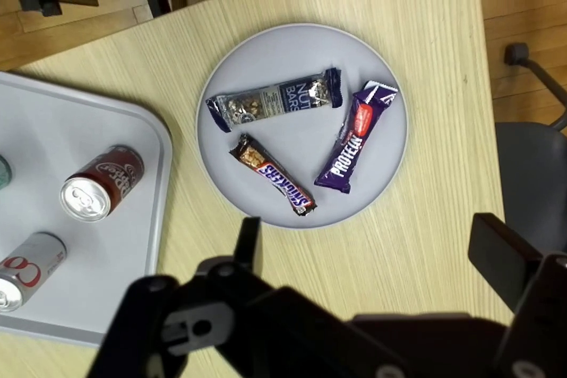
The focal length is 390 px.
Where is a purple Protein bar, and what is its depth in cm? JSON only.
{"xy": [373, 99], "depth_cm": 45.4}
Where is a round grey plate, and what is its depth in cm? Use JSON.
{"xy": [293, 51], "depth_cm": 45.3}
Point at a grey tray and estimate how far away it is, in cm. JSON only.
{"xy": [48, 123], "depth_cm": 49.1}
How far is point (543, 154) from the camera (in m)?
0.792
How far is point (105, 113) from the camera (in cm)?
48.5
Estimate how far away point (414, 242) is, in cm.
56.9
